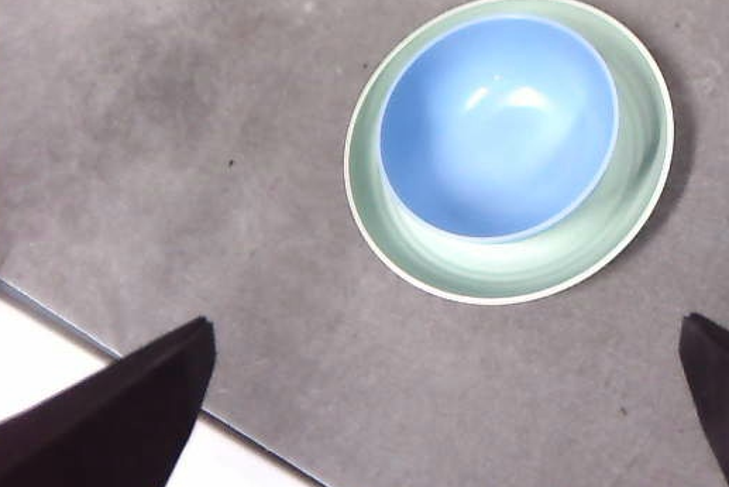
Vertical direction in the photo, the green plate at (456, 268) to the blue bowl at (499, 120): up.
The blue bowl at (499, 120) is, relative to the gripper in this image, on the right.
